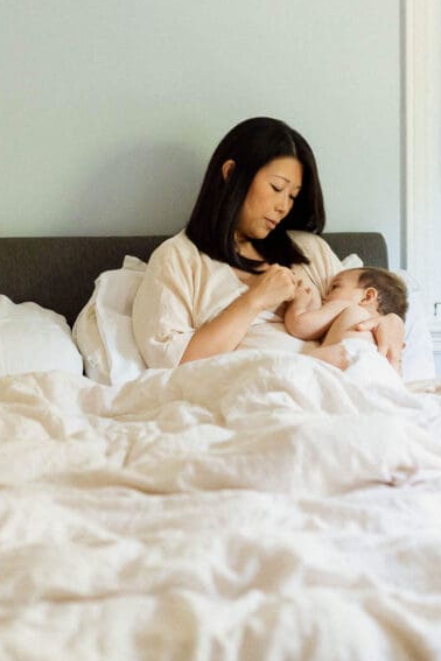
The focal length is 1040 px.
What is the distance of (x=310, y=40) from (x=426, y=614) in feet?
7.42

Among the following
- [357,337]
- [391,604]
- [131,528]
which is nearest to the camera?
[391,604]

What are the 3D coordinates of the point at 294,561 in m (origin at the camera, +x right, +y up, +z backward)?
(0.09, -0.27, -1.24)

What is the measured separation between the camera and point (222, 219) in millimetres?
2730

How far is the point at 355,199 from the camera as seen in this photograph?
3163 mm

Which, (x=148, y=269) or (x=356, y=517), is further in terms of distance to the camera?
(x=148, y=269)

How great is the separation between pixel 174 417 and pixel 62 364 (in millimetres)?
766

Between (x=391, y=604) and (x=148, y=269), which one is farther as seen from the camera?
(x=148, y=269)

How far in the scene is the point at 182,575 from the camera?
1.22 m

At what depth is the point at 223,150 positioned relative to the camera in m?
2.76

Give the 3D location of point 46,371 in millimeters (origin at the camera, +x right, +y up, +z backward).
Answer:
(-379, -88, -2272)

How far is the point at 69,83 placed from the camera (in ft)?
9.92

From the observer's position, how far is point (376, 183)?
3.17m

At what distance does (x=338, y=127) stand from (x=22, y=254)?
3.35 ft

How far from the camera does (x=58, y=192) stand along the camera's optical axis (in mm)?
3058

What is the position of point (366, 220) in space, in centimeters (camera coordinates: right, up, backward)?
(45, 34, -317)

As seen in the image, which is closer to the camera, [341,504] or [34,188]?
[341,504]

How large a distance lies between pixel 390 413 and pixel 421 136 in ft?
5.13

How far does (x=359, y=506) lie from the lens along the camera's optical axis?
56.1 inches

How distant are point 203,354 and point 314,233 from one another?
0.63 m

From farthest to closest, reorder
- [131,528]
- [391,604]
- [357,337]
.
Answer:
1. [357,337]
2. [131,528]
3. [391,604]

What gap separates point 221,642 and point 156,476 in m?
0.46

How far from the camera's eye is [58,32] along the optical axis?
300cm
